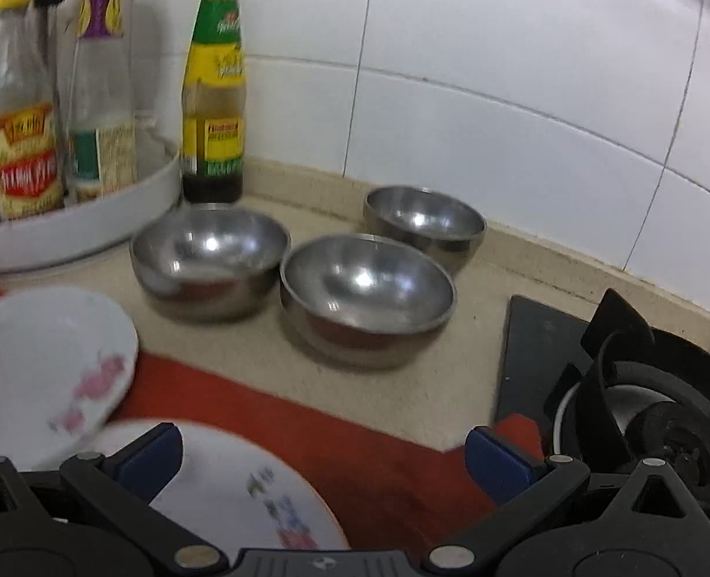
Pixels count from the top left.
Q: Is the large plate at (x=16, y=371) nearer to the camera than the green-capped bottle at (x=211, y=91), or the other way round?
A: It's the large plate.
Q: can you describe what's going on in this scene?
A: it's a kitchen counter against a white tiled wall, with three shiny metal bowls in the middle and bottles at the back left. two floral plates sit at the lower left by a red surface, and part of a black stove burner shows on the right. the gripper's two fingers reach in from the bottom.
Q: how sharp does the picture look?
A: a bit soft and grainy
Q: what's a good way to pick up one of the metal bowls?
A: pinch it gently by the rim
Q: I'd like the distance from the camera to the multicolour-flowered plate at (x=226, y=494).
A: Maybe 16.5 centimeters.
Q: How far is the surface at (x=429, y=68) from me, looking through this camera?
A: Roughly 36.0 centimeters.
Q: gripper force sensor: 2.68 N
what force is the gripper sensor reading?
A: the gripper force sensor reads 2.68 N.
